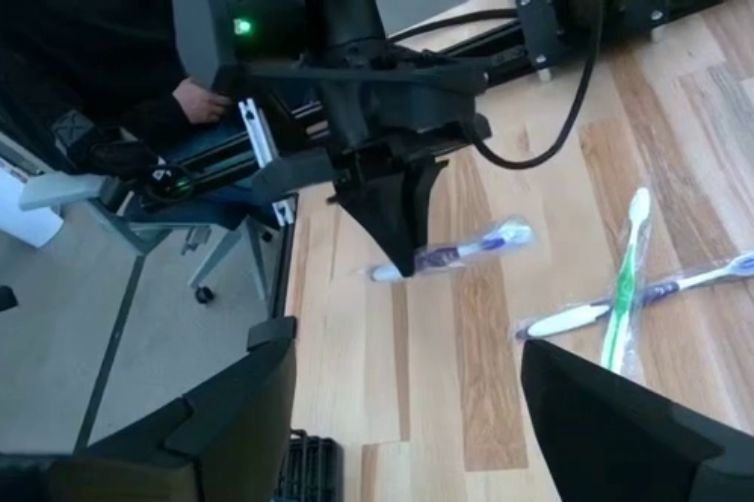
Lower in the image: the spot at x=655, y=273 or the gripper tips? the gripper tips
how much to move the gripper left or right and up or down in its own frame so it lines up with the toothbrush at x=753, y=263 26.2 centimetres right, then 5.7 centimetres down
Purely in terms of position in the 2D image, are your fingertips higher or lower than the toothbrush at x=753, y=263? lower
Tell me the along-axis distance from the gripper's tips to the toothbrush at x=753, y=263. approx. 22.6 centimetres
